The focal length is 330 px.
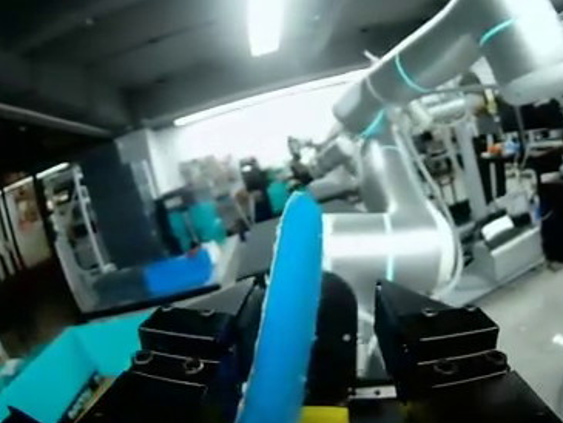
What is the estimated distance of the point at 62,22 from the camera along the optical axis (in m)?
2.347

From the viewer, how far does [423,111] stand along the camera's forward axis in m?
1.243

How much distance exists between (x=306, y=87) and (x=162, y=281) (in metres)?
4.742

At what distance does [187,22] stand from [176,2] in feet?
1.671

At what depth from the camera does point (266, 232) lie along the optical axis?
6.930 feet

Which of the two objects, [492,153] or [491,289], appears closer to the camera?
[491,289]

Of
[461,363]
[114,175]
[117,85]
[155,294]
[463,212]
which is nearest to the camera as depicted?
[461,363]

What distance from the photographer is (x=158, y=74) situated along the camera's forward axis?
486.5 centimetres

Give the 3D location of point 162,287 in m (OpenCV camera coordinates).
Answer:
(-0.576, 0.378, 1.481)

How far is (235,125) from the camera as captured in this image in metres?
5.518

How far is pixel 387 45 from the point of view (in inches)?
188.69

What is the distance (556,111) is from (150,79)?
5.623 m

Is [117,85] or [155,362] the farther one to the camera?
[117,85]

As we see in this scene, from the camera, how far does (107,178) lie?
170.8cm

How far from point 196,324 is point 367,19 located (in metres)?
5.290

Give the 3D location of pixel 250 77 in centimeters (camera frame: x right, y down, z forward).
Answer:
(-55.7, -222.5, 516.3)

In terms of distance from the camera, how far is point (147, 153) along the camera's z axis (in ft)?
18.018
